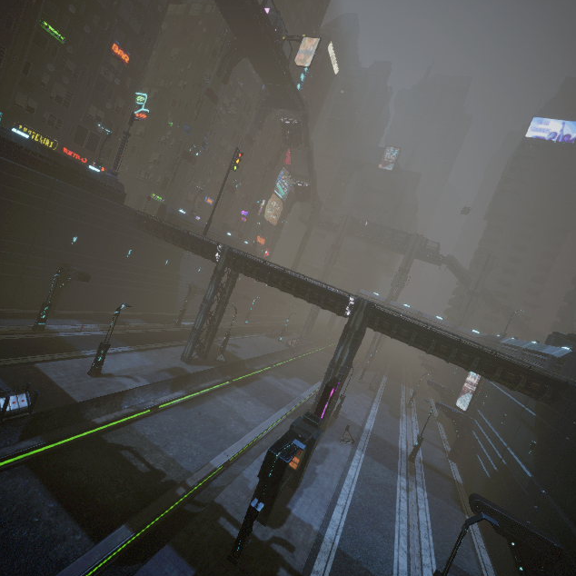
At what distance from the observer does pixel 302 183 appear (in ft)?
211

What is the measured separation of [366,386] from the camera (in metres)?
44.7

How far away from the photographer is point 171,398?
22.2m

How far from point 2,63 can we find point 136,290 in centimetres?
2448

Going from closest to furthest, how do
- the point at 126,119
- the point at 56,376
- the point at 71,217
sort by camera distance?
the point at 56,376
the point at 71,217
the point at 126,119

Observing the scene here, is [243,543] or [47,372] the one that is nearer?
[243,543]

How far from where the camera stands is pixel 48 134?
106 ft

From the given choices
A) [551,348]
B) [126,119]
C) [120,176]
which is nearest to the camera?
[551,348]

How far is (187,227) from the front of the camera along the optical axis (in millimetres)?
40315

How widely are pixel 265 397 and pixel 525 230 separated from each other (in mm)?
74505

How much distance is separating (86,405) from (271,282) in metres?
15.5

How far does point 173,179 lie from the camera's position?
4026 cm

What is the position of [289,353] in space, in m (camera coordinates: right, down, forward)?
(0.19, 11.02, 48.66)

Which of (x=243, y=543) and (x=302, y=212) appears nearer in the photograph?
(x=243, y=543)

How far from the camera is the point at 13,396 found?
15.0 m

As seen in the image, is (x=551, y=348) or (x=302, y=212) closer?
(x=551, y=348)

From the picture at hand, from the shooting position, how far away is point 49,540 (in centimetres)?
1119

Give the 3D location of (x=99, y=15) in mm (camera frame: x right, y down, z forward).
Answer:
(-20894, -30125, 32238)

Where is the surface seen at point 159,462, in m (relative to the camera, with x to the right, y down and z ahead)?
(-7.43, 10.09, 16.78)

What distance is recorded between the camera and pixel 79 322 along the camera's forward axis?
27.9 meters

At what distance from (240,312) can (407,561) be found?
48953 millimetres

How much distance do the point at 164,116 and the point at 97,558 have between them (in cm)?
5216

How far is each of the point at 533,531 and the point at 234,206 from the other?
62802mm
